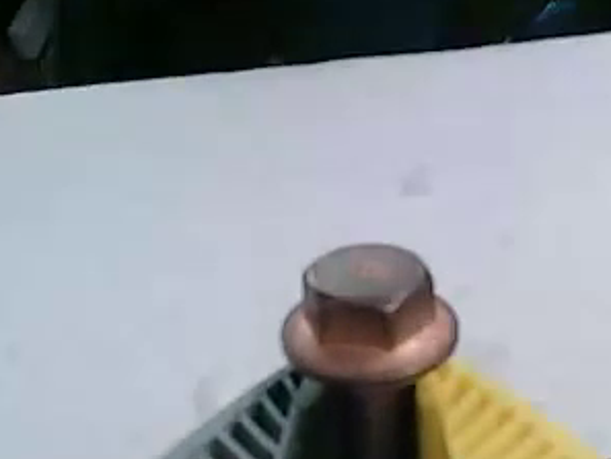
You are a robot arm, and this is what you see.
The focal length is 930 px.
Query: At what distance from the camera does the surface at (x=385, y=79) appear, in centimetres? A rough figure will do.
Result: 51
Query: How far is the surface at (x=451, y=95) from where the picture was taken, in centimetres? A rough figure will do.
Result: 50
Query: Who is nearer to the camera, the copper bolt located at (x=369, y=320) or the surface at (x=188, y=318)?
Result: copper bolt located at (x=369, y=320)
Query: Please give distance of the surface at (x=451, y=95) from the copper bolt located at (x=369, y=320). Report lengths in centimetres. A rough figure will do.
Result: 40
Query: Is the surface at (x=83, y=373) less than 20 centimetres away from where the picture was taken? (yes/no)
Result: No.
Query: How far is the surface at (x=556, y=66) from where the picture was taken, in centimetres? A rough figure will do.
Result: 50
